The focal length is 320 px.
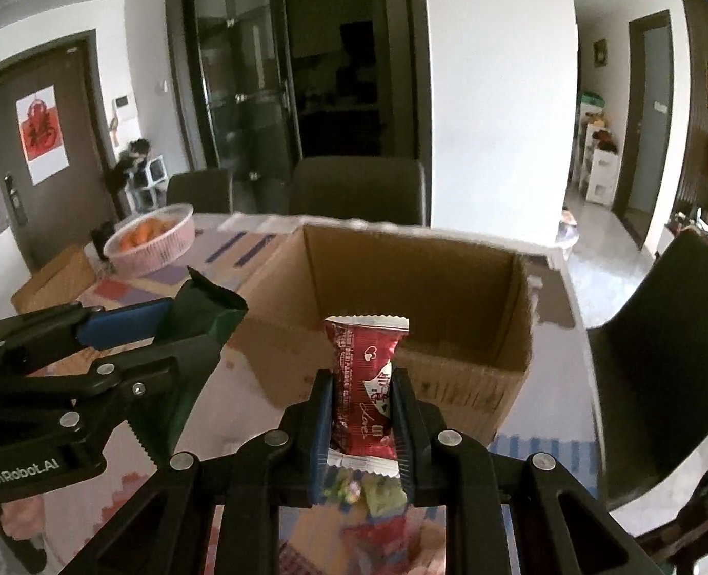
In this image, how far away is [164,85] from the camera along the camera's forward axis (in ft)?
4.835

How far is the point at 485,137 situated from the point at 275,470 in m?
1.347

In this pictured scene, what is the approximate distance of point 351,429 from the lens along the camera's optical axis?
0.331 ft

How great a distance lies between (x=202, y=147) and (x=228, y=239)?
5.077ft

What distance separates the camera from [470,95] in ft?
3.361

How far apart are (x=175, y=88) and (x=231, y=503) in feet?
7.320

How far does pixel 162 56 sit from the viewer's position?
4.424 ft

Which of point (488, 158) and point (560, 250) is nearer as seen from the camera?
point (560, 250)

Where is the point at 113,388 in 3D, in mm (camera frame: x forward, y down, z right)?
(74, 31, -76)

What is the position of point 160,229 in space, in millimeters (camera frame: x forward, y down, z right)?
(653, -141, -467)

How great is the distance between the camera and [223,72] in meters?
1.446

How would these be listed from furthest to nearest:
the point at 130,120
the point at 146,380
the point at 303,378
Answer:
the point at 130,120 → the point at 303,378 → the point at 146,380

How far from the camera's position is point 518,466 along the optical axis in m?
0.064

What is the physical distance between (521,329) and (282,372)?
0.198m

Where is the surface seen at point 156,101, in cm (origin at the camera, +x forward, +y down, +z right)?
(157.3, -127.5, -135.7)

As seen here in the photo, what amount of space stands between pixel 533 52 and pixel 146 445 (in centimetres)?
142.1

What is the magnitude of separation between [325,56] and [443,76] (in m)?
0.671

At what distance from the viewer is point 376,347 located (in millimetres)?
111

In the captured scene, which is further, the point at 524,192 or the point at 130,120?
the point at 130,120

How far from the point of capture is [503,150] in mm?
1103

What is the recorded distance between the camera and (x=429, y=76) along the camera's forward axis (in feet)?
3.388

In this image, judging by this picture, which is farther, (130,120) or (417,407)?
(130,120)

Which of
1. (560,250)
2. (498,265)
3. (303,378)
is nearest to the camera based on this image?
(303,378)
